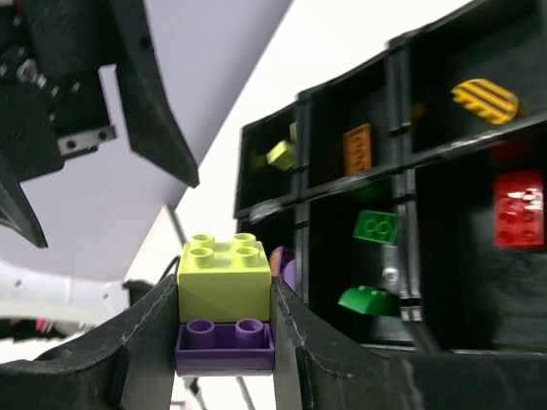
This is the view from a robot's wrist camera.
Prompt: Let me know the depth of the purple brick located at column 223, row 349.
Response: roughly 12.2 centimetres

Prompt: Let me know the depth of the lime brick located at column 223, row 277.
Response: roughly 13.2 centimetres

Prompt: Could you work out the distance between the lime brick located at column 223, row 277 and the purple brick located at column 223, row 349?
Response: roughly 2.4 centimetres

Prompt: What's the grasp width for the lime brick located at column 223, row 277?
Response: roughly 3.2 centimetres

